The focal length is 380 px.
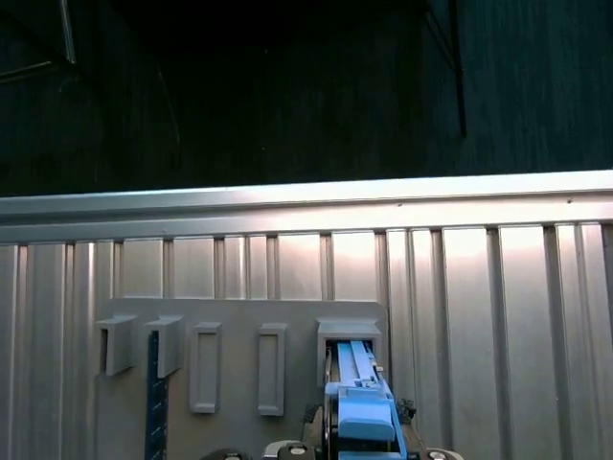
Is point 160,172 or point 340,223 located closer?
point 340,223

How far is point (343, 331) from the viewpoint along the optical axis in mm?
234

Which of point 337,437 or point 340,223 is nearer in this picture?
point 337,437

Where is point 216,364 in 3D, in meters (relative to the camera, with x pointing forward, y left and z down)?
(0.258, 0.061, 0.089)

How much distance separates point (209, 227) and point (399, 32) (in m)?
1.00

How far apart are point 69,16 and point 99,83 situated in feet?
0.73

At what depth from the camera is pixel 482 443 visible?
0.27m

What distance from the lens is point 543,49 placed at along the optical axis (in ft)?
3.32

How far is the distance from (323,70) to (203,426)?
993 mm

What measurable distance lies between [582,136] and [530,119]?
0.481 ft

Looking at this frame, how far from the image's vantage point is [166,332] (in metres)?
0.25

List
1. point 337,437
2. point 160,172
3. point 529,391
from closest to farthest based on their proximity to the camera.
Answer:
point 337,437
point 529,391
point 160,172

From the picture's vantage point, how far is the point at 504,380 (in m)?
0.27

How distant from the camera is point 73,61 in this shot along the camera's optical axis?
109.6cm

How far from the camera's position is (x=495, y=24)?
1021 mm

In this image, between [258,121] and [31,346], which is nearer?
[31,346]

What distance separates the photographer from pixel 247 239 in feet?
0.90

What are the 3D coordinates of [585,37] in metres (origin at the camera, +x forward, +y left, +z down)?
(1.010, -0.752, -0.528)

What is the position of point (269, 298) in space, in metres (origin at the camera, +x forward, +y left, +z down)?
(0.272, 0.026, 0.046)

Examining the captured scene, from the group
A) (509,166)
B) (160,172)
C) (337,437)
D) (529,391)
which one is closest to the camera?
(337,437)

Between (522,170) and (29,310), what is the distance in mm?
1095

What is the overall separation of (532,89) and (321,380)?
1087mm

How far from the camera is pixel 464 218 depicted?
26.8 centimetres
